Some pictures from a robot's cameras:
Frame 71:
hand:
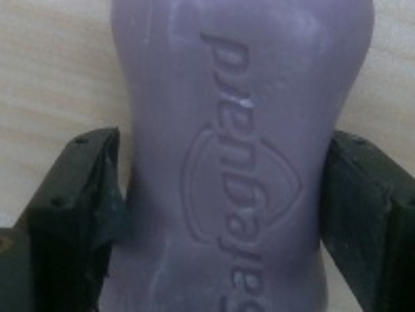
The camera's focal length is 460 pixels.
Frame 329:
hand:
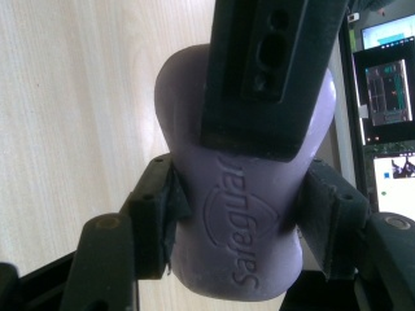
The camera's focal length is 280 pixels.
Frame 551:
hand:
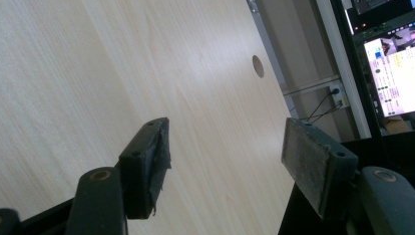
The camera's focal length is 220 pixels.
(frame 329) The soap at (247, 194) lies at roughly 7.7 cm from the camera.
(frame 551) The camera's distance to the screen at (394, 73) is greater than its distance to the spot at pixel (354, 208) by 132.9 cm.
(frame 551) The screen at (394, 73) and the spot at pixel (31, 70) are 183.7 cm apart.
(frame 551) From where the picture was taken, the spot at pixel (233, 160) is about 31.0 cm away.
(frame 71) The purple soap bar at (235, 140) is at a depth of 7.5 cm.
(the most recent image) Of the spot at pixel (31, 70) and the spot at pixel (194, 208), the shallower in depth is the spot at pixel (31, 70).
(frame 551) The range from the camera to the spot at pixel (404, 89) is 140.4 cm.
